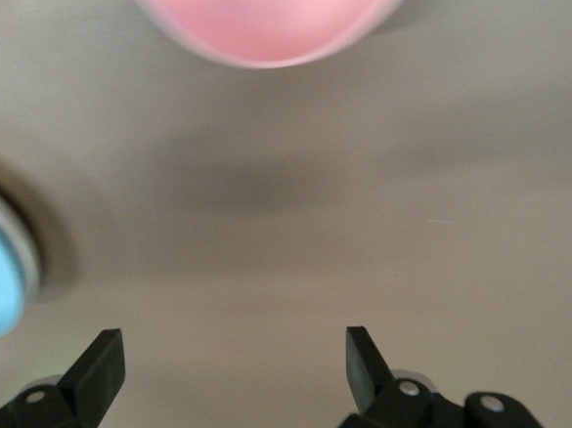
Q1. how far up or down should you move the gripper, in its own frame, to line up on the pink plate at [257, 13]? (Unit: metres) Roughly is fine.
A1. 0.15 m up.

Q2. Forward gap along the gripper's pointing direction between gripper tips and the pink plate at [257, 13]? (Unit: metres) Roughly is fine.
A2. Approx. 0.06 m.

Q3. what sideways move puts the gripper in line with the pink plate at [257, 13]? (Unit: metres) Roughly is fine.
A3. 0.01 m to the right.

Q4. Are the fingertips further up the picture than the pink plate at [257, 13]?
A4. No.

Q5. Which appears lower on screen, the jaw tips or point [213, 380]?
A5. Point [213, 380].

